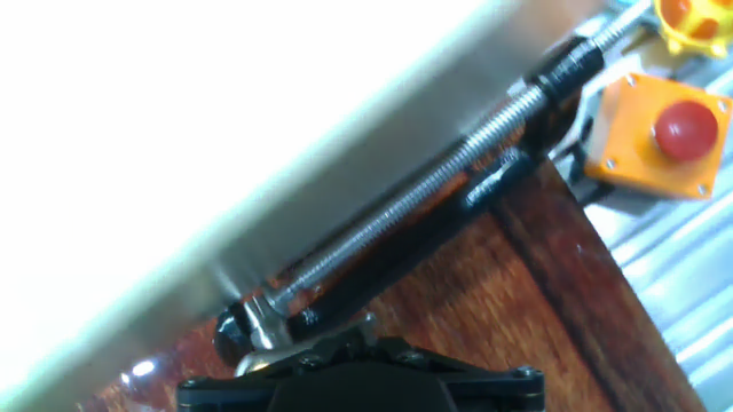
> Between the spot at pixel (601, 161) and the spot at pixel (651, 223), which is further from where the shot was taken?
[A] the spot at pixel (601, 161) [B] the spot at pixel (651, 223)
[B] the spot at pixel (651, 223)
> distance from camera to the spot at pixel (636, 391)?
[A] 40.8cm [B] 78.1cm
[A] 40.8cm
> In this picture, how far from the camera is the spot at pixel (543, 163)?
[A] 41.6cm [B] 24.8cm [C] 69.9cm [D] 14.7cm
[A] 41.6cm
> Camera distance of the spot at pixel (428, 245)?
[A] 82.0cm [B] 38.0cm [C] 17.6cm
[B] 38.0cm
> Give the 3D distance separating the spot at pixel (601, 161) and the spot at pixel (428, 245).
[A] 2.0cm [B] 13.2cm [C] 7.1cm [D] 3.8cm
[B] 13.2cm
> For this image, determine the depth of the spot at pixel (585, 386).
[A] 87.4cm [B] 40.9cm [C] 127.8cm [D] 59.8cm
[B] 40.9cm
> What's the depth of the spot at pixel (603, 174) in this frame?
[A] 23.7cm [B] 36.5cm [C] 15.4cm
[B] 36.5cm
